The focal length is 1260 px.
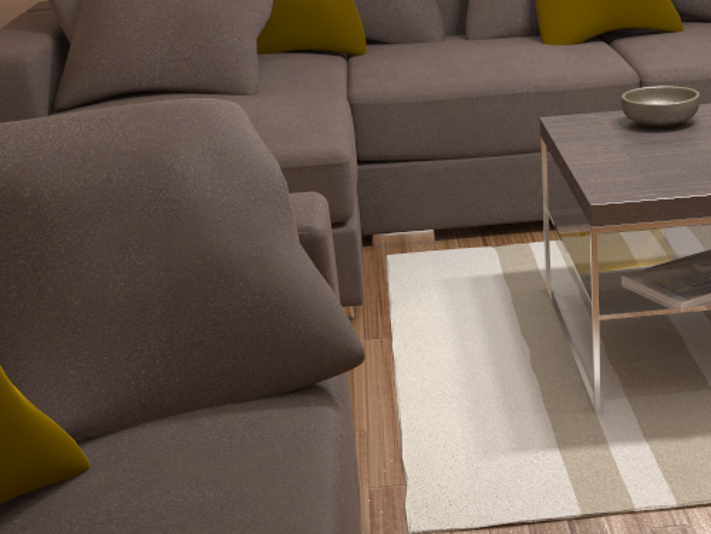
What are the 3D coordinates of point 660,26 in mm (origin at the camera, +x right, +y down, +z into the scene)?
(1147, -905, 4720)

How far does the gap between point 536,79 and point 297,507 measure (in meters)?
2.73

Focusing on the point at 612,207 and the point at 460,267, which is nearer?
the point at 612,207

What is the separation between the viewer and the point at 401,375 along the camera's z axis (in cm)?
346

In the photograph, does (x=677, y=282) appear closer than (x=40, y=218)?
No

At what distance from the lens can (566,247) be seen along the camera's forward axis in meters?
3.53

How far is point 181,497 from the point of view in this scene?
1.84 meters

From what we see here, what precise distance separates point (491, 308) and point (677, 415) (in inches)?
34.7

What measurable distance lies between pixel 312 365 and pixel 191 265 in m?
0.26

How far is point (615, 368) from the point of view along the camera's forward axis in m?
3.36

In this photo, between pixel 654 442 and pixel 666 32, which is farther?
pixel 666 32

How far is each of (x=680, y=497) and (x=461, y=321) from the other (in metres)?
1.17

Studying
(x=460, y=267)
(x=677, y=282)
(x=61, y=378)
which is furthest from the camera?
(x=460, y=267)

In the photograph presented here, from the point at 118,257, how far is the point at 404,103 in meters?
2.30

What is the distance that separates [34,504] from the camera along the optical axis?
185cm

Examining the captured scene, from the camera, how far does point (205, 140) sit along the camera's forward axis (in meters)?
2.29

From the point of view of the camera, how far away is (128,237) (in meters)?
2.12

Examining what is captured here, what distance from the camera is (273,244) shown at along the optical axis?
2218 millimetres

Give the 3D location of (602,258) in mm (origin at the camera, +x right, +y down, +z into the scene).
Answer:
(675, -24, 3418)

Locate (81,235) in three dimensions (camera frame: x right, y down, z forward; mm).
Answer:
(-440, -49, 2097)

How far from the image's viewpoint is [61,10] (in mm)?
4548

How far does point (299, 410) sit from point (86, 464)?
1.20 ft

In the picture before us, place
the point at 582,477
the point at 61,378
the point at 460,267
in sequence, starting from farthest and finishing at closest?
the point at 460,267 > the point at 582,477 > the point at 61,378
